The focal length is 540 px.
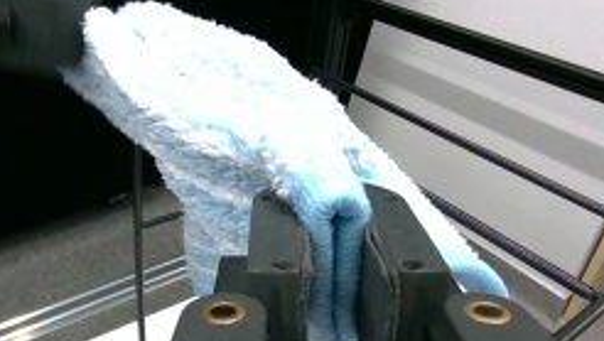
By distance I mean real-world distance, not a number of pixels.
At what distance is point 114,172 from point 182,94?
55.79 inches

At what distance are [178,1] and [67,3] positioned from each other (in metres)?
1.177

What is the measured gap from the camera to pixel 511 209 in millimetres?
1435

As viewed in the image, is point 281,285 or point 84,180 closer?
point 281,285

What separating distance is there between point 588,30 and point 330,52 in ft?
1.910

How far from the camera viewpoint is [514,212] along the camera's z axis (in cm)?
143.4

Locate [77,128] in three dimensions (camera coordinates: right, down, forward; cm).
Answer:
(-56.5, -10.4, 131.9)

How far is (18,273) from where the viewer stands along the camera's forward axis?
134.7cm

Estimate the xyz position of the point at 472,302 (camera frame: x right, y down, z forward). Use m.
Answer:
(0.022, 0.017, 0.070)

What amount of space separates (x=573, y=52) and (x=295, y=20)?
704 millimetres

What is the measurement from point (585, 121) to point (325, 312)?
1329 millimetres

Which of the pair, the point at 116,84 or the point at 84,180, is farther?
the point at 84,180

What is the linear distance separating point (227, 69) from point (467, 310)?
0.293 feet

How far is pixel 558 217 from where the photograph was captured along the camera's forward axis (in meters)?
1.345

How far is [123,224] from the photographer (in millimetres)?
1605

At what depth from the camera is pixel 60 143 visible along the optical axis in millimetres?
1306

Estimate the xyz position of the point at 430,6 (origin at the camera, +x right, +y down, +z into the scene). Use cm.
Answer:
(34.1, -43.8, 145.7)

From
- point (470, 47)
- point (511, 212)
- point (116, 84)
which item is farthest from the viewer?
point (511, 212)

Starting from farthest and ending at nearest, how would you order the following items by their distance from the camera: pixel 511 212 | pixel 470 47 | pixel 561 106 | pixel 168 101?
pixel 511 212 > pixel 561 106 > pixel 470 47 > pixel 168 101

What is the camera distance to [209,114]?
0.118 meters

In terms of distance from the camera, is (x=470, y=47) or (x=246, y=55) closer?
(x=246, y=55)

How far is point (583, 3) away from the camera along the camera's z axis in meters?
1.185

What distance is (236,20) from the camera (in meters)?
1.392
